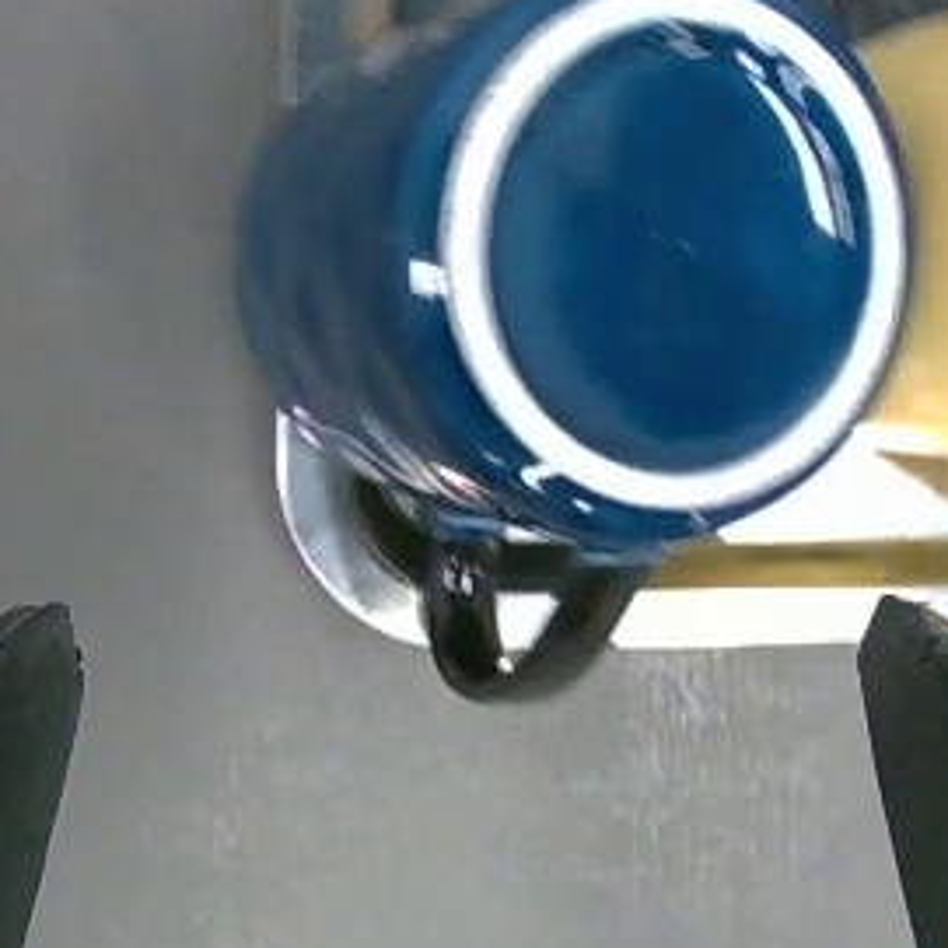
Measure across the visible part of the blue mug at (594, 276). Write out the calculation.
Physical span ≈ 7.8 cm
Edge pixels: (437, 18), (739, 514)
Span in pixels = √((739 − 437)² + (514 − 18)²) = 581 px
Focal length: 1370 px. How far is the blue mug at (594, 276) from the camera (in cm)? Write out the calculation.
Distance from the camera = focal length × physical span / span in pixels = 1370 × 7.8 / 581 = 18.4 cm
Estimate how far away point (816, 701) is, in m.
0.295
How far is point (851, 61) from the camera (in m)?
0.188
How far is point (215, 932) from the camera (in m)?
0.273
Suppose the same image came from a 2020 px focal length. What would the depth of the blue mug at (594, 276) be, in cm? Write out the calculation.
Distance from the camera = focal length × physical span / span in pixels = 2020 × 7.8 / 581 = 27.1 cm
